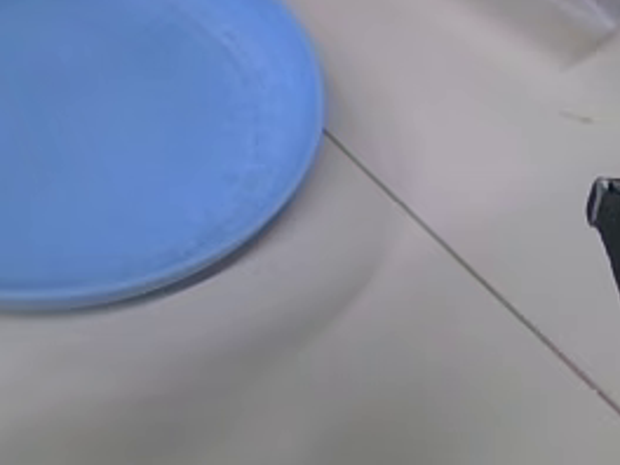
The camera is separated from the plate near [15, 83] by 0.304 m.
The z-distance from the camera to the point at [224, 125] is 0.310 m.
In the real scene, the plate near [15, 83] and the point at [99, 416] are separated by 0.131 m, point to point.
From the camera's viewpoint, the farther of the point at [34, 10] and the point at [167, 297] is the point at [34, 10].
As the crow flies, the point at [337, 130] to the point at [34, 10] is 0.121 m.
The point at [407, 109] appears at a camera distance of 0.353 m.
From the lens, the point at [337, 130] is about 0.334 m away.
